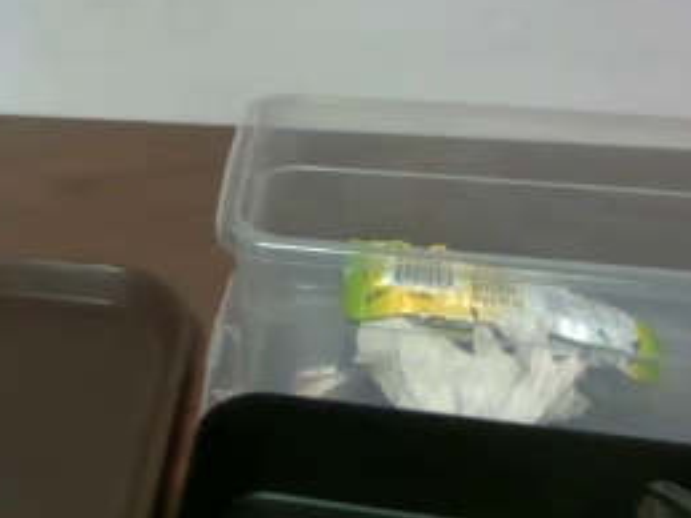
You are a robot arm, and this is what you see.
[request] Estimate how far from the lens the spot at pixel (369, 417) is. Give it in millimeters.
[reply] 309 millimeters.
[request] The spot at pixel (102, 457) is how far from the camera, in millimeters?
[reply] 326 millimeters.
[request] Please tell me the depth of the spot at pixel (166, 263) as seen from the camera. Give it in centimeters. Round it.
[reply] 46 centimeters.
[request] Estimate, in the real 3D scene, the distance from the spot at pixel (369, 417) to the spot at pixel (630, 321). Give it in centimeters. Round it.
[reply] 15 centimeters.
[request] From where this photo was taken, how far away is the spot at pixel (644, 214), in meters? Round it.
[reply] 0.41 meters.
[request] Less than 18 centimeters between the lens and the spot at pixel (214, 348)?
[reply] No.
